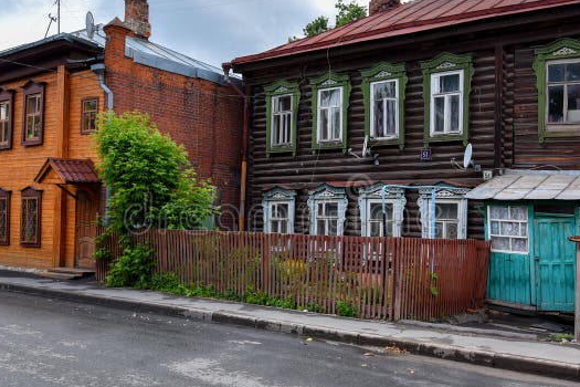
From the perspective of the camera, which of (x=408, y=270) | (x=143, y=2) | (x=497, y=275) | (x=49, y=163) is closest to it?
(x=408, y=270)

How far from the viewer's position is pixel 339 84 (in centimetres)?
1712

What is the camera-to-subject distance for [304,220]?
17.6 metres

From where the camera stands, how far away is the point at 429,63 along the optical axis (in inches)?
603

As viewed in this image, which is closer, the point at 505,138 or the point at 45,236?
the point at 505,138

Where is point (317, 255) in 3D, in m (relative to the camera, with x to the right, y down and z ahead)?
(0.54, 1.22, 11.40)

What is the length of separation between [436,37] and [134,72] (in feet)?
28.3

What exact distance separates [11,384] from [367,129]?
12027mm

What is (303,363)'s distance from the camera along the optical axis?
768 centimetres

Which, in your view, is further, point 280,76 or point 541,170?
point 280,76

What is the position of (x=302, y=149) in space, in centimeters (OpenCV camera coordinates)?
(37, -133, 1781)

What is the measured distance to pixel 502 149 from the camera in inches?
551

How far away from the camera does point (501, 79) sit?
14.1 m

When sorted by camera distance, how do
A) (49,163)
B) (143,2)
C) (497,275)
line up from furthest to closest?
(143,2) > (49,163) > (497,275)

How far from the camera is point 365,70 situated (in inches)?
653

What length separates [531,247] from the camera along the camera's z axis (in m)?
12.4

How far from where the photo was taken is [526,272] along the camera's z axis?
12.4m

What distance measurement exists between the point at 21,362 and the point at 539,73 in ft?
39.8

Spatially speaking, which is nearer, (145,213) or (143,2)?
(145,213)

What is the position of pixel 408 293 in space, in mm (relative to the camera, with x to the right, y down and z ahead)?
(2132, 1806, 10492)

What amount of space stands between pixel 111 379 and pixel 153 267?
8.30 metres

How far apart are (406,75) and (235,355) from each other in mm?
10268

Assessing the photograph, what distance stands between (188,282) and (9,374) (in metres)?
7.19
